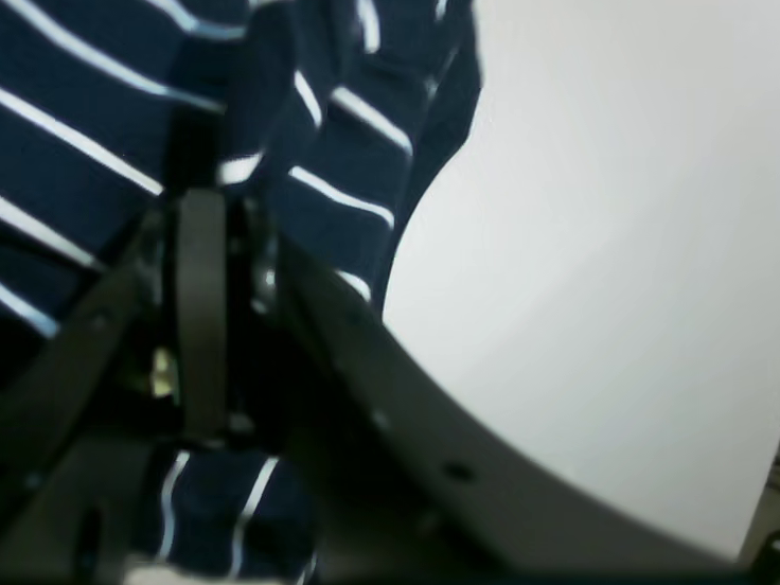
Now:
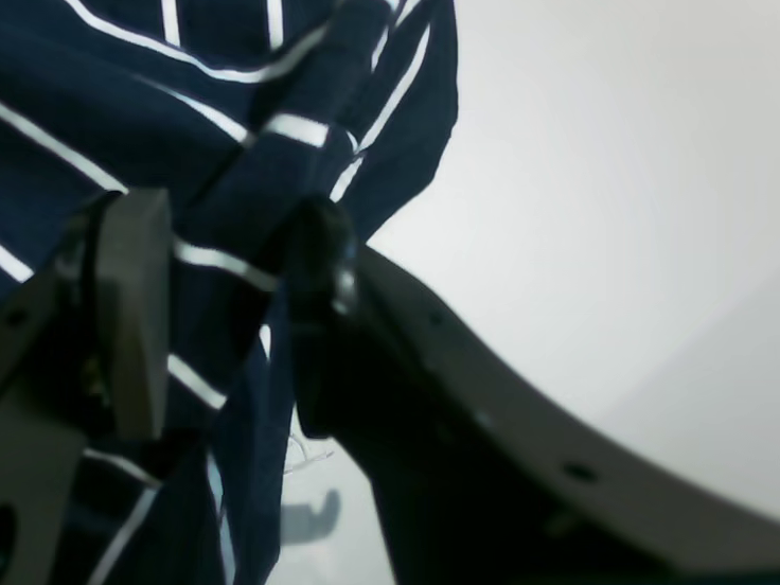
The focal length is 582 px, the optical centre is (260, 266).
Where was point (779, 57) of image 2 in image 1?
[639, 23]
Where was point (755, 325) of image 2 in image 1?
[632, 273]
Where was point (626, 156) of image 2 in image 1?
[501, 117]
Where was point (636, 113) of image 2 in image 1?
[507, 77]
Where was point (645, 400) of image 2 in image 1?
[533, 346]
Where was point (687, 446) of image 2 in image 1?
[575, 388]
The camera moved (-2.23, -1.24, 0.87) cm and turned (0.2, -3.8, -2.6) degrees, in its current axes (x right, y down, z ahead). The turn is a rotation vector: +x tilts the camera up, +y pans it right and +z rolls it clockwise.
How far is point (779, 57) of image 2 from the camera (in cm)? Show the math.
Match in image 1: (639, 23)
Lens distortion: too large to triangulate
Depth by eye ≈ 22.4 cm
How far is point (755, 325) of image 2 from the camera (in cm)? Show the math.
Match in image 1: (632, 273)
Lens distortion: small
With the camera's turn undone = (632, 273) rotated by (-0.2, 3.8, 2.6) degrees = (688, 294)
Disparity in x = 688 - 755 = -67 px
Pixels from centre = 688 - 260 = 428 px
Depth = (focal length · move right - pixels from centre · move ahead) / disparity = (582 · (-2.23) - 428 · 0.87) / (-67) = (-1297.86 - 372.36) / (-67) = -1670.22 / (-67) = 24.9 cm
